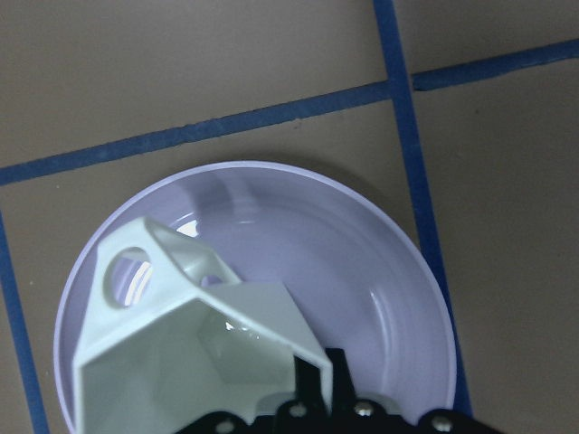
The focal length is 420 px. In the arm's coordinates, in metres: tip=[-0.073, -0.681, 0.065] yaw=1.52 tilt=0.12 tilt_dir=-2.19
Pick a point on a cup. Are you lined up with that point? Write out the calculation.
Cup: pixel (182, 353)
Going straight down, the gripper lands at: (327, 321)
Error right in the picture ≈ -0.065 m
Error up in the picture ≈ -0.004 m
Picture right, in the arm's axes = (cos(yaw), sin(yaw)) = (cos(1.52), sin(1.52)) = (0.051, 0.999)
Picture up, in the arm's axes = (-sin(yaw), cos(yaw)) = (-0.999, 0.051)
Move = error right × picture right + error up × picture up = -0.065 × (0.051, 0.999) + (-0.004) × (-0.999, 0.051) = (0.001, -0.065) m
New position = tip + move = (-0.073, -0.681) + (0.001, -0.065) = (-0.072, -0.746) m
Length of the move = √(0.001² + (-0.065)²) = 0.065 m
Lined up (within 0.02 m)? 0.065 ≥ 0.02, so no
